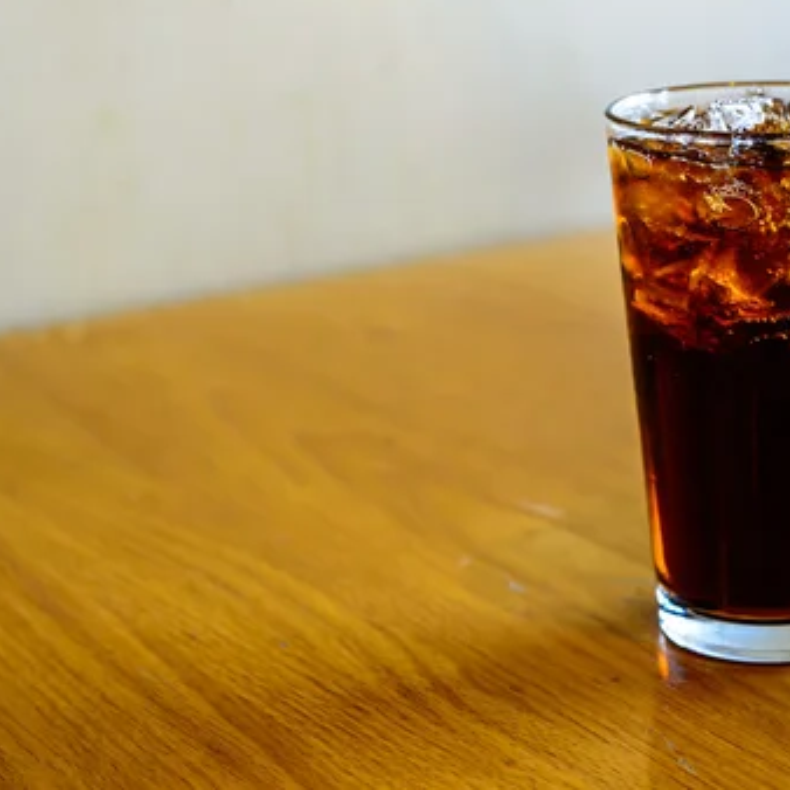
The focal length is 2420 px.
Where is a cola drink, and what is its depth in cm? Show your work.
Location: (770, 349)
Edge pixels: (765, 657), (770, 87)
Apparent span = √((770 − 765)² + (657 − 87)²) = 570 px
Real span ≈ 15.4 cm
Distance from the camera = focal length × real span ÷ apparent span = 2420 × 15.4 ÷ 570 = 65.4 cm
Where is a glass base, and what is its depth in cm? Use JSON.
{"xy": [765, 634], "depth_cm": 67.1}
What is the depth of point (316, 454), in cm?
85.8
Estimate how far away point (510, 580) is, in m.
0.737
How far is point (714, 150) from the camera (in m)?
0.628
